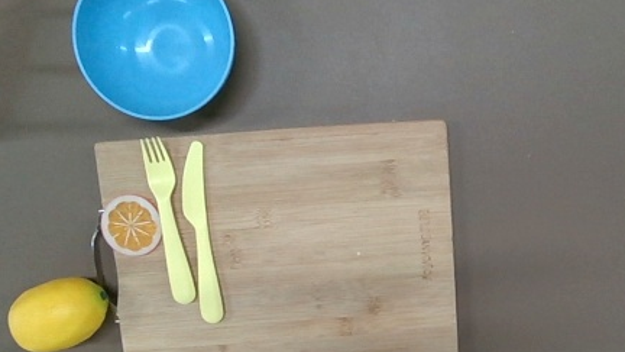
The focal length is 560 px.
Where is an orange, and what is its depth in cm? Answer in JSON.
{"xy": [129, 223], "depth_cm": 52.4}
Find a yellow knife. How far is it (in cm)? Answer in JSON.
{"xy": [194, 176], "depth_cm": 52.1}
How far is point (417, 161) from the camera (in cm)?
53.0
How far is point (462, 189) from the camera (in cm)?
54.8
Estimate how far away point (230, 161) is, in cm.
52.4
